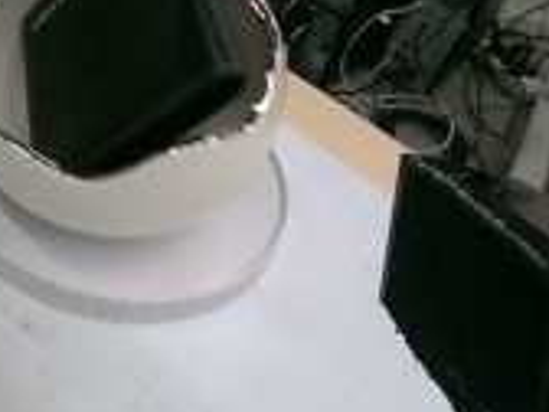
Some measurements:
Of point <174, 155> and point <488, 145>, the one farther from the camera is point <488, 145>.
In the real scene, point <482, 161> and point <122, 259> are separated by 1.44 meters, point to point.
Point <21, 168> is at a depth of 0.25 meters.
